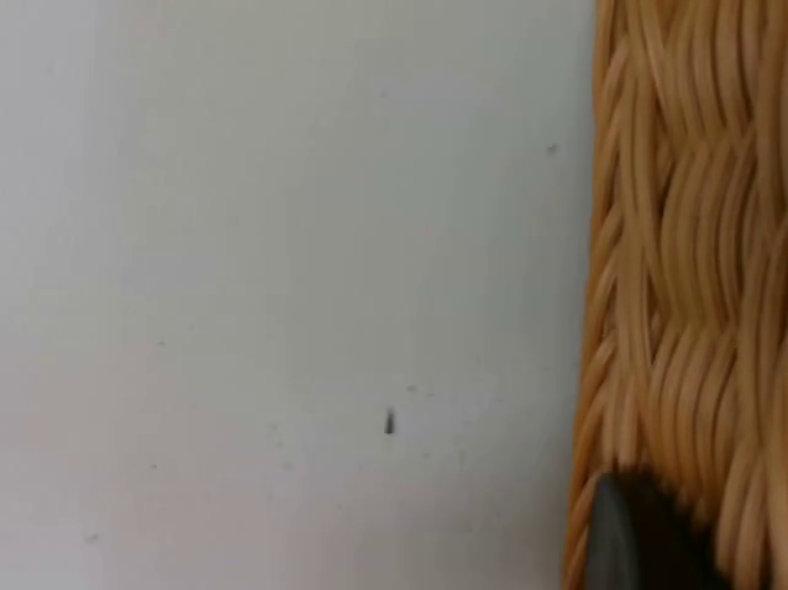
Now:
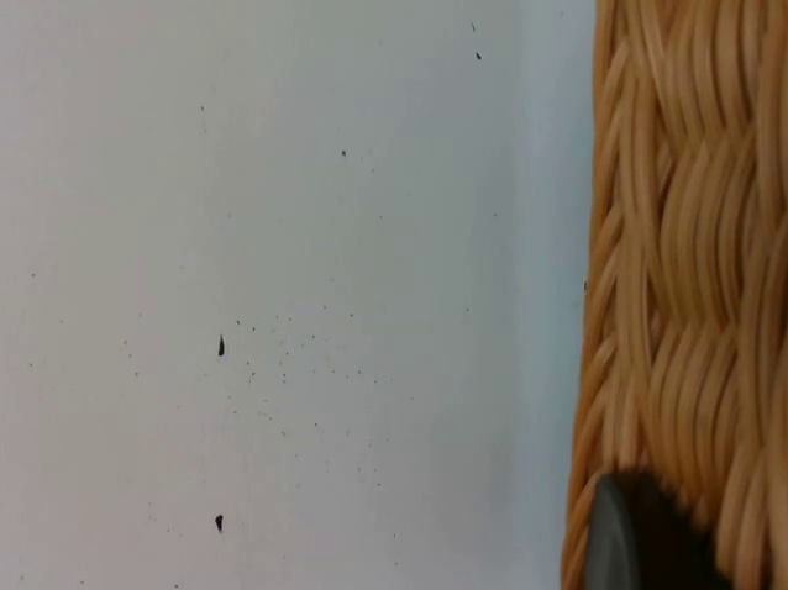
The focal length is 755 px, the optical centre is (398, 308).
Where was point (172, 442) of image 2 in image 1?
[335, 560]
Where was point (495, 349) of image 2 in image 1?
hidden
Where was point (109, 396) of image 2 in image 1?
[255, 506]
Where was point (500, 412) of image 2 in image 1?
hidden
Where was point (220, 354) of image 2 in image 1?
[394, 434]
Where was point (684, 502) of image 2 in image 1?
moved
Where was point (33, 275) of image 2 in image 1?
[154, 345]
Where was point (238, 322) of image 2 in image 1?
[417, 389]
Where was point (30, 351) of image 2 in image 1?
[151, 453]
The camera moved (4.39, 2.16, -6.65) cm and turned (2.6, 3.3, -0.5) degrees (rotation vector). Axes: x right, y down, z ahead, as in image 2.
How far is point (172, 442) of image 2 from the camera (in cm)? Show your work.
In image 1: (335, 560)
Lens distortion: small
Without the rotation = (335, 560) rotated by (-2.6, -3.3, 0.5) degrees = (287, 600)
Parallax in y = 600 − 442 = 158 px
Pixels from centre = 600 − 308 = 292 px
Depth = (focal length × move down − pixels from centre × move ahead) / parallax = (755 × 2.16 − 292 × (-6.65)) / 158 = (1630.8 − (-1941.8)) / 158 = 3572.6 / 158 = 22.6 cm
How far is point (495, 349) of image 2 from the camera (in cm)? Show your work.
In image 1: hidden, so can't triangulate
Depth by eye ≈ 28.6 cm
